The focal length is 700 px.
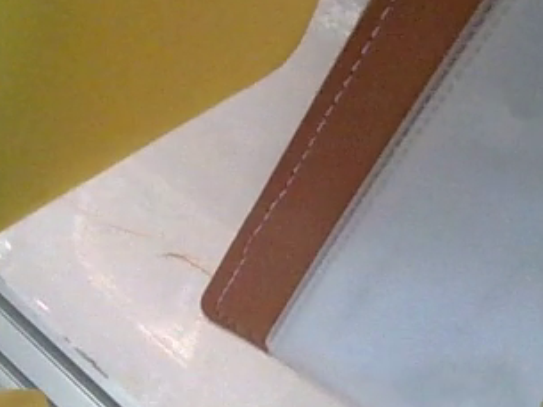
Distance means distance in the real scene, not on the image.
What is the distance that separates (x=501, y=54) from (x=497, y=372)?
0.06 m

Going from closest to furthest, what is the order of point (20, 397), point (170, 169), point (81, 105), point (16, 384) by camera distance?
point (81, 105) < point (20, 397) < point (170, 169) < point (16, 384)

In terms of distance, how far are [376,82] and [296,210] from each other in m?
0.03

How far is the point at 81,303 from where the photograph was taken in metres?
0.21

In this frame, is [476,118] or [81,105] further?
[476,118]

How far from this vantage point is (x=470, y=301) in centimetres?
11.8

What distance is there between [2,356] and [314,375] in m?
0.16

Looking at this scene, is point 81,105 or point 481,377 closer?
point 81,105

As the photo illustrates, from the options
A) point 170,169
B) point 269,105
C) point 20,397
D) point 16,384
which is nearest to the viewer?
point 20,397

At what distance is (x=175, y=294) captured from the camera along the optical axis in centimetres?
18.3

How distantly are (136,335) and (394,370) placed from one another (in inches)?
3.63

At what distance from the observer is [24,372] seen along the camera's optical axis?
0.25m

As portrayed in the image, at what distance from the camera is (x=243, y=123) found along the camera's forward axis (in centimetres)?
14.5

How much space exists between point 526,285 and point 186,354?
106mm

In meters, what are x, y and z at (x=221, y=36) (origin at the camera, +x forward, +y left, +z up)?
(0.062, 0.004, 0.015)

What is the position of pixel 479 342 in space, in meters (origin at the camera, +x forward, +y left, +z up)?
(0.120, -0.036, -0.024)

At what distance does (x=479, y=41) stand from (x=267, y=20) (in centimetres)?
4.3

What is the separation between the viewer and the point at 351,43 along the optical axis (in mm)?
110

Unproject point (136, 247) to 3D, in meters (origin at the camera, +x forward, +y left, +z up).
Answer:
(0.184, 0.035, -0.011)

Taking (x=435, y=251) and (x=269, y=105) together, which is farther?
(x=269, y=105)

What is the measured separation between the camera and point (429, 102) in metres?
0.11

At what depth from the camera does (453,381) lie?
0.13 metres

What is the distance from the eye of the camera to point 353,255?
0.12 metres
